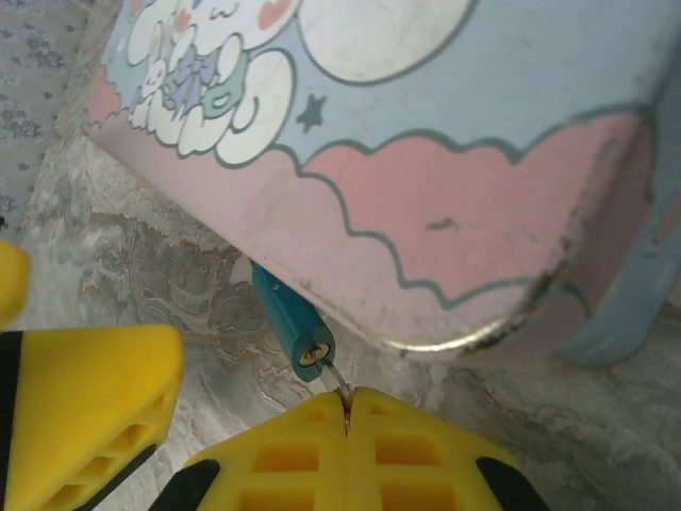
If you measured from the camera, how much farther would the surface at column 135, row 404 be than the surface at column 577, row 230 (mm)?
74
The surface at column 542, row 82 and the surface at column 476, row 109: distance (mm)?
8
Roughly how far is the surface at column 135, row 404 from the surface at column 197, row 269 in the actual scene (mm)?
112
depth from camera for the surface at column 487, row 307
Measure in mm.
37
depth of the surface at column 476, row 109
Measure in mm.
42
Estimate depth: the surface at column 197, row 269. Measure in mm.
217
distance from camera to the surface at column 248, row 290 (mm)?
183
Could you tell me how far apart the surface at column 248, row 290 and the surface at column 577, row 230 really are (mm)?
160
